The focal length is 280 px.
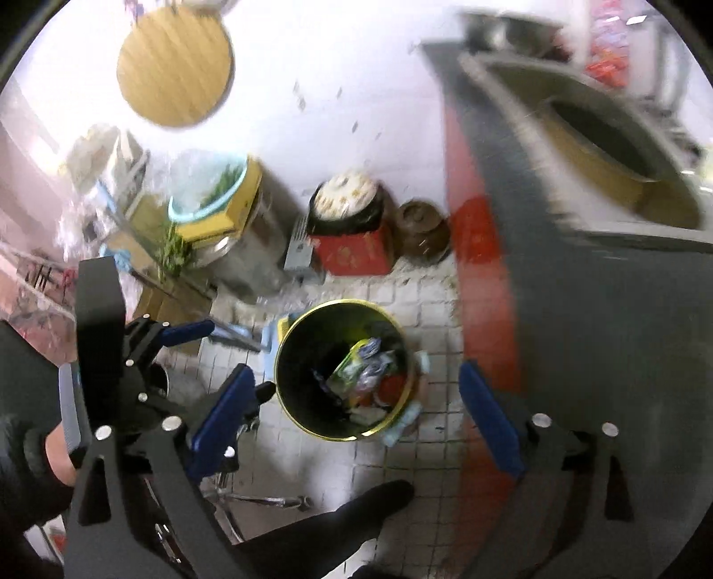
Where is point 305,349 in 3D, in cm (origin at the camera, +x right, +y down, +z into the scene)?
(-10.8, 11.4, 54.2)

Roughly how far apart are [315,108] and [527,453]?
0.894 metres

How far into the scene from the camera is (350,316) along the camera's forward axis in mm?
525

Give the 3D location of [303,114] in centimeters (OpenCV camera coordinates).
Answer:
(-17.1, -55.4, 70.8)

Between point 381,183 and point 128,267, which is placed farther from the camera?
point 381,183

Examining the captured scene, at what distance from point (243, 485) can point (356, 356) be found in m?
0.760

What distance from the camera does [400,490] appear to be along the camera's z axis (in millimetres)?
653

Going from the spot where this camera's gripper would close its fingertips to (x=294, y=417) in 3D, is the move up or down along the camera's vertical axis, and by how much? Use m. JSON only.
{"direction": "down", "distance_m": 0.168}

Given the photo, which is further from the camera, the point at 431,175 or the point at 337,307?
the point at 431,175

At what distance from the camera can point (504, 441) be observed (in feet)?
0.235

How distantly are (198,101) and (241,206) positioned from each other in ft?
1.362

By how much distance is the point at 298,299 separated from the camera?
3.354 feet

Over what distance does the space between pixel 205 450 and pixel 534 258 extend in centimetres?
20.4

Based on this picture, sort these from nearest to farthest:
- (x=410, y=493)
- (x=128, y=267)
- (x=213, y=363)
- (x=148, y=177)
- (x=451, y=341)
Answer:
1. (x=128, y=267)
2. (x=148, y=177)
3. (x=410, y=493)
4. (x=451, y=341)
5. (x=213, y=363)

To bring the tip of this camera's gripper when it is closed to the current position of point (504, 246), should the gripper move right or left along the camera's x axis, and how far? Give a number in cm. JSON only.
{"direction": "right", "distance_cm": 9.9}

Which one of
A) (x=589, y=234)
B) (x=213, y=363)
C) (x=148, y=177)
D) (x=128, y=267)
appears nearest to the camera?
(x=589, y=234)

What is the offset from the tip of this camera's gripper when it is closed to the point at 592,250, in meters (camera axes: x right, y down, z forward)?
(0.172, -0.069, 0.017)

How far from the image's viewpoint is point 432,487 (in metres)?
0.663

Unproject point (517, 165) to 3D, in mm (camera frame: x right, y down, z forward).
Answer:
(140, -114, 194)

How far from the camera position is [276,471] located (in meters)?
0.794

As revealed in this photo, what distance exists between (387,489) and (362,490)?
3.97 inches

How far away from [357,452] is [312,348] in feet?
1.501

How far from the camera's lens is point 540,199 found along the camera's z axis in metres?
0.173

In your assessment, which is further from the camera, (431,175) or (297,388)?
(431,175)

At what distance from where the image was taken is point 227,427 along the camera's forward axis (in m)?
0.082

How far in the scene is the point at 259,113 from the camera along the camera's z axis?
2.292ft

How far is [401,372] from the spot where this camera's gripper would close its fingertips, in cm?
49.0
